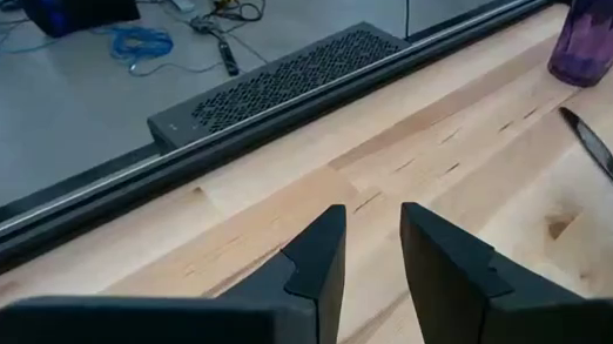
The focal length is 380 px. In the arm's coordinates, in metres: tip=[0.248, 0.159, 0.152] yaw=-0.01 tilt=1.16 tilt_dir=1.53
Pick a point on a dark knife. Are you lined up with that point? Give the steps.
Dark knife: pixel (607, 172)
Where the gripper would land if lowered straight down: below the picture
Offset right in the picture ≈ 0.252 m
Offset up in the picture ≈ 0.183 m
Picture right, in the arm's axes = (cos(yaw), sin(yaw)) = (cos(-0.01), sin(-0.01)) = (1.000, -0.010)
Picture up, in the arm's axes = (-sin(yaw), cos(yaw)) = (0.010, 1.000)
Move = offset right × picture right + offset up × picture up = 0.252 × (1.000, -0.010) + 0.183 × (0.010, 1.000) = (0.254, 0.180) m
Goal = tip + move = (0.248, 0.159) + (0.254, 0.180) = (0.502, 0.339) m
Length of the move = √(0.254² + 0.180²) = 0.311 m
Lined up (within 0.02 m)? 0.311 ≥ 0.02, so no
